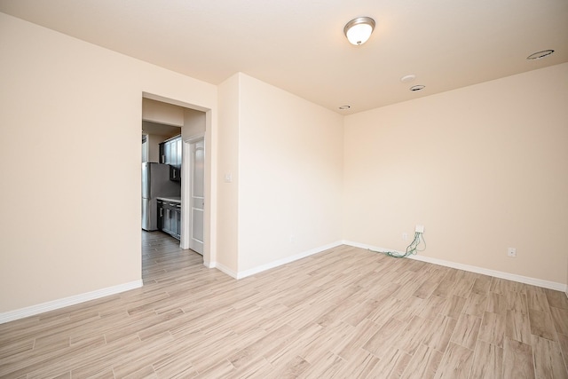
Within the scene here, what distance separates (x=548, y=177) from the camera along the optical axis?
2871 millimetres

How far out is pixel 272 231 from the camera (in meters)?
3.52

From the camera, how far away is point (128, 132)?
271cm

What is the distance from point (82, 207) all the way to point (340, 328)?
293cm

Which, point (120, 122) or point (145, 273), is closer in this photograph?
point (120, 122)

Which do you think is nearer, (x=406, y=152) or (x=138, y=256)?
(x=138, y=256)

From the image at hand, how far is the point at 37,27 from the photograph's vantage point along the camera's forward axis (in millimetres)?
2188

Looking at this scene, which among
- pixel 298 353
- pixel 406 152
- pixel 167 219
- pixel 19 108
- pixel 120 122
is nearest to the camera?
pixel 298 353

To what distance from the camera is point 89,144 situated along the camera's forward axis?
247 cm

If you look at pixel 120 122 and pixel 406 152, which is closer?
pixel 120 122

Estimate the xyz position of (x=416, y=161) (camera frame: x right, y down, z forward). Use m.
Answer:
(2.33, -0.50, 3.96)

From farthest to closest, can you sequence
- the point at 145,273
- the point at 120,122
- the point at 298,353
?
1. the point at 145,273
2. the point at 120,122
3. the point at 298,353

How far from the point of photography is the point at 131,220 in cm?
276

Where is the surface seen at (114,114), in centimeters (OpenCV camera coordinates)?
(-197, -86, 261)

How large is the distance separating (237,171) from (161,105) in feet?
7.48

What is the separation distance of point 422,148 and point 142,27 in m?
4.22

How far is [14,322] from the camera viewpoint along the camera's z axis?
207cm

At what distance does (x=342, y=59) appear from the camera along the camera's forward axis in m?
2.71

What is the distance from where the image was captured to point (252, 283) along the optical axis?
9.71 ft

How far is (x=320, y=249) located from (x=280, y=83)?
305 centimetres

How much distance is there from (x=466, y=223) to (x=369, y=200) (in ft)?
5.17

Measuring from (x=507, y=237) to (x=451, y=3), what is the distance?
10.1 ft

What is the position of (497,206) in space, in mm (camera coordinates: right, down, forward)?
(3046, 241, 3213)
